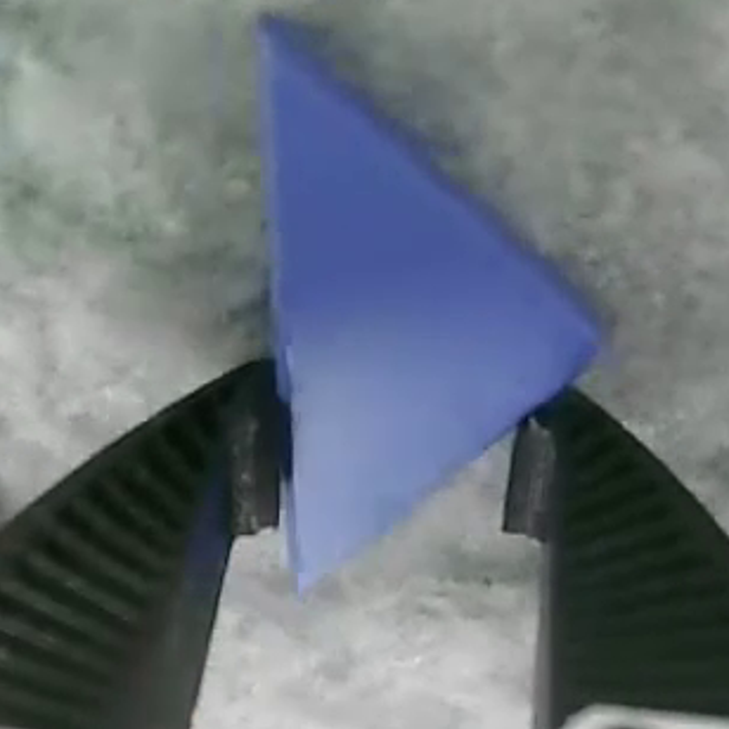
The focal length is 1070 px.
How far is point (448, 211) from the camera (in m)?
0.102
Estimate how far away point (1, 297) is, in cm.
11.6
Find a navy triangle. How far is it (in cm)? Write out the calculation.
Pixel: (396, 306)
Edge pixels: (274, 304), (574, 286)
Span in the image = sqrt((574 - 274)**2 + (304 - 286)**2) = 301 px
Real span ~ 3.0 cm
Distance = focal length * real span / span in the image = 1070 * 3.0 / 301 = 10.7 cm
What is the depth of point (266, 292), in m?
0.114
